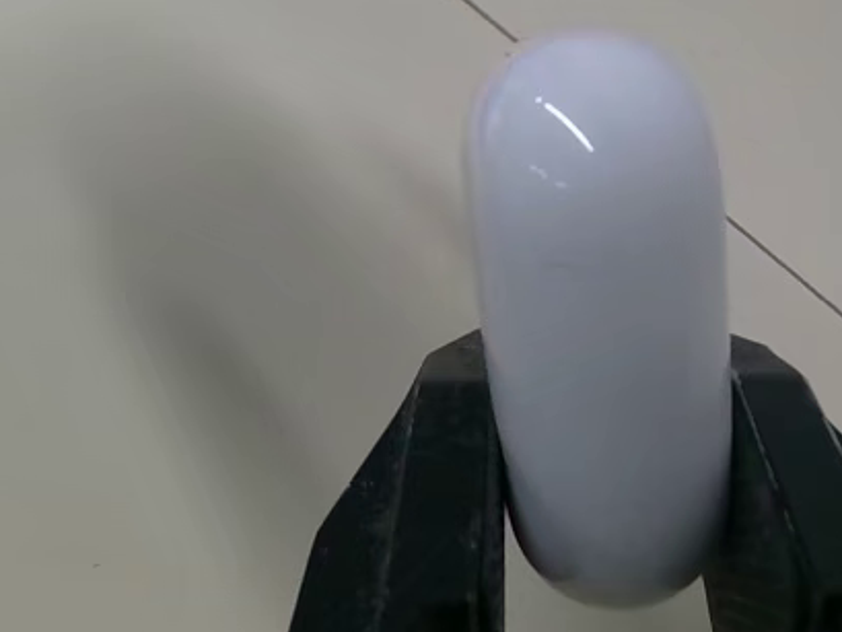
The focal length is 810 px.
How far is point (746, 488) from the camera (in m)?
0.068
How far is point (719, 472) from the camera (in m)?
0.070
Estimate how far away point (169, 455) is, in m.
0.199
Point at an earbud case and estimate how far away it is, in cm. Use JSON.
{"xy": [598, 250], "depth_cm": 6.3}
